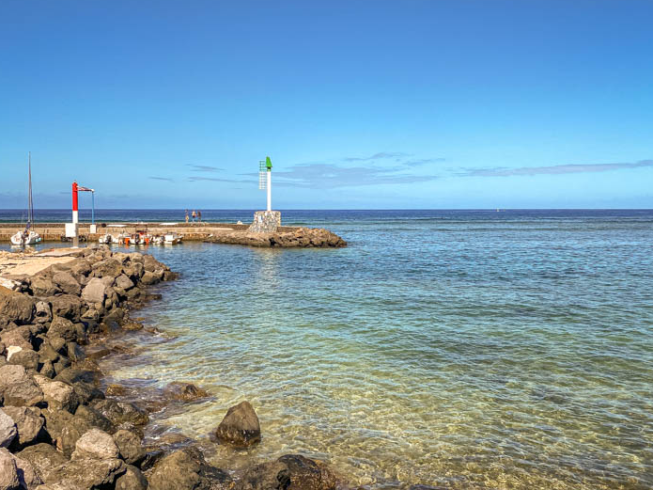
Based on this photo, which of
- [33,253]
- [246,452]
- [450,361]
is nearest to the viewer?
[246,452]

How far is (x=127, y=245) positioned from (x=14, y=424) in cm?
4997

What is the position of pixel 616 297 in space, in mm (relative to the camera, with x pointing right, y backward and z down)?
(13076, -21746, 2379)

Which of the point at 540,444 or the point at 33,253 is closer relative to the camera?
the point at 540,444

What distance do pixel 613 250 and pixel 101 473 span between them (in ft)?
164

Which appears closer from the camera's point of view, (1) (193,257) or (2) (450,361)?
(2) (450,361)

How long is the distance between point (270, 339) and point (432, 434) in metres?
7.65

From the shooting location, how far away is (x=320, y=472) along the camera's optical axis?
24.8 feet

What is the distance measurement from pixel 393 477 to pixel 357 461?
0.72 meters

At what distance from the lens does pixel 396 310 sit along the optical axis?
19.7 metres

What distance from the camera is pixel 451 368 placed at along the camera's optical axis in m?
12.6

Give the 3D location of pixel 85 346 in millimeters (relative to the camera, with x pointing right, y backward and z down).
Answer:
(-7354, -15209, 3116)

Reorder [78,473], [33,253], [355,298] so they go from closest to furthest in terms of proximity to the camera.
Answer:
[78,473], [355,298], [33,253]

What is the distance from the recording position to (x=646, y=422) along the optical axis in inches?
369

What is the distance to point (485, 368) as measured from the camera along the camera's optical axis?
41.2 ft

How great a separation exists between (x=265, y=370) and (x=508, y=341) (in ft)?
24.5

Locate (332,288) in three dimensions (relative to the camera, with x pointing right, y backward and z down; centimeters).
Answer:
(30, -2570, 228)

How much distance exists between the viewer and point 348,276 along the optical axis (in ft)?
99.8

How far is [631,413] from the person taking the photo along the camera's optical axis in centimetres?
979

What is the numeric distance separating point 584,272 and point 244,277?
70.4ft

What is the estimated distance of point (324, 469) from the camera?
7.63m

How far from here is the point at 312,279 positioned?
29.2 m

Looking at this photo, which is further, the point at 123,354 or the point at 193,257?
the point at 193,257
